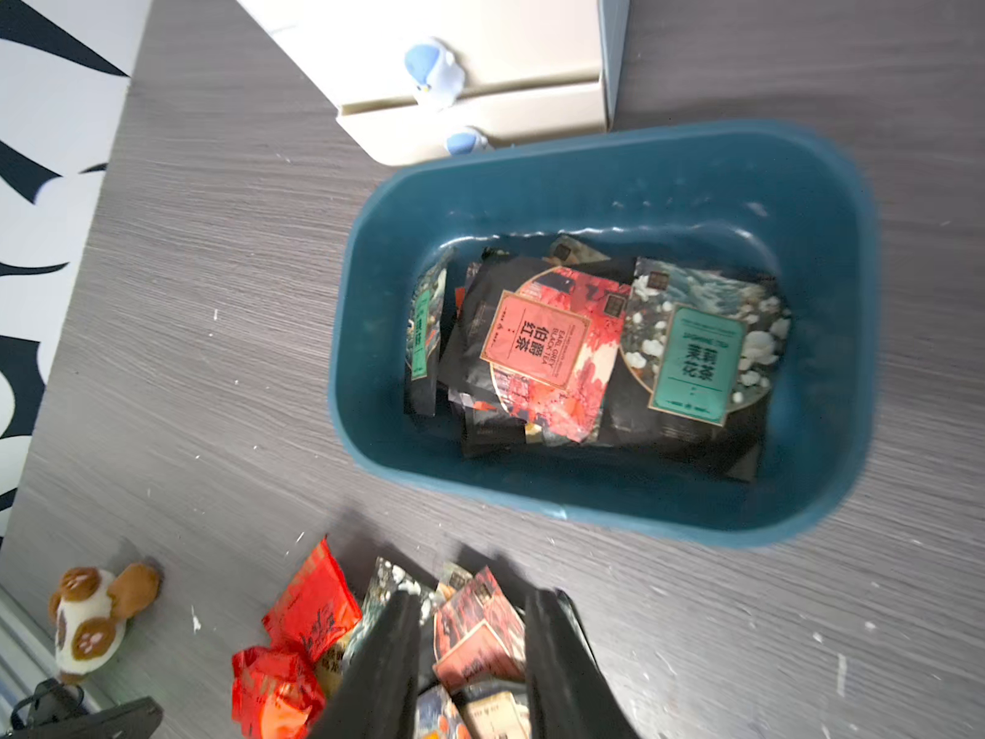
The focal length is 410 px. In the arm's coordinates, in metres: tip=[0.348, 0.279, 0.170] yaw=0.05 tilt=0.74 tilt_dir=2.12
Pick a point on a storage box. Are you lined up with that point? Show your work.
Storage box: at (818, 256)
Where the gripper would land if lowered straight down: (593, 513)
Gap right in the picture ≈ 0.108 m
Gap up in the picture ≈ 0.115 m
Picture right, in the arm's axes = (cos(yaw), sin(yaw)) = (cos(0.05), sin(0.05)) = (0.999, 0.050)
Picture up, in the arm's axes = (-sin(yaw), cos(yaw)) = (-0.050, 0.999)
Move = gap right × picture right + gap up × picture up = 0.108 × (0.999, 0.050) + 0.115 × (-0.050, 0.999) = (0.102, 0.120) m
New position = tip + move = (0.348, 0.279) + (0.102, 0.120) = (0.450, 0.399) m
Distance to move = √(0.102² + 0.120²) = 0.157 m
Lined up (within 0.02 m)? 0.157 ≥ 0.02, so no
